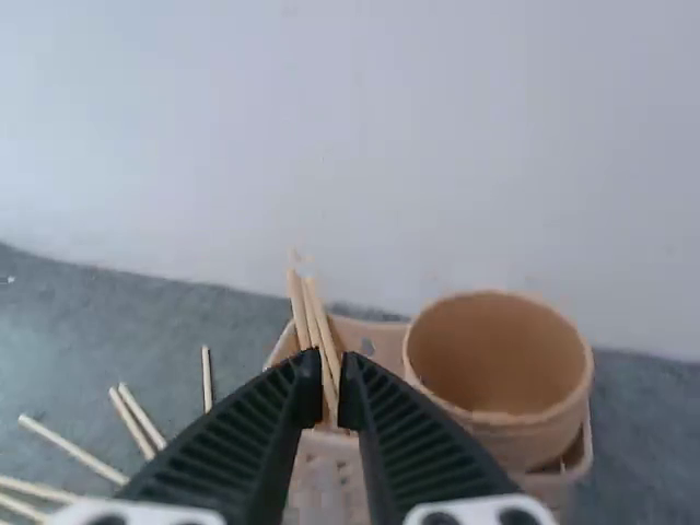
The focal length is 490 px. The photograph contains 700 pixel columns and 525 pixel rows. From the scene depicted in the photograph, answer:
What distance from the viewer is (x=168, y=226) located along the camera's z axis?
1.712ft

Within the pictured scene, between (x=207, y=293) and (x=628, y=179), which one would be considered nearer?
(x=628, y=179)

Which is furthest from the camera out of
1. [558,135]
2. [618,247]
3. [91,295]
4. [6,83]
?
[91,295]

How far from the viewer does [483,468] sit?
0.084 metres

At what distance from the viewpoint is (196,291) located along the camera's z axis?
0.530 metres

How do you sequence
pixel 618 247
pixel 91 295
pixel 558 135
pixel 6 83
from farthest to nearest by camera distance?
1. pixel 91 295
2. pixel 6 83
3. pixel 618 247
4. pixel 558 135

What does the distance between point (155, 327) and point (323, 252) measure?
18.2 cm

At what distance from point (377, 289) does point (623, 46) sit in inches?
11.27

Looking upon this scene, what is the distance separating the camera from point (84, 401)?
0.422m

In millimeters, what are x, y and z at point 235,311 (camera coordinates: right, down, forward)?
(-127, 49, 501)

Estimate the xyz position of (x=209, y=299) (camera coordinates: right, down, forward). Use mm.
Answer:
(-159, 38, 519)

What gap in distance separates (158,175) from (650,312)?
46.6 centimetres

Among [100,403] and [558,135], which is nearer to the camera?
[558,135]

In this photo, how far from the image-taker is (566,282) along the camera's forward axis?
0.428 m

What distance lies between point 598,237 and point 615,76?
12.6cm

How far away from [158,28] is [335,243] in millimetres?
230

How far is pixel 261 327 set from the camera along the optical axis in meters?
0.482

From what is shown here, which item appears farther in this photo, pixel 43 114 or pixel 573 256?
pixel 43 114

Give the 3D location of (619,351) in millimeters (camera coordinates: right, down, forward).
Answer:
(229, 78, 437)

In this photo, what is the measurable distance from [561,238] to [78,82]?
0.443 meters

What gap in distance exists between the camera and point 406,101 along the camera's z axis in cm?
37.0

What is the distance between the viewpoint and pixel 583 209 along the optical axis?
38.2 centimetres

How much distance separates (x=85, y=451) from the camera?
385 mm
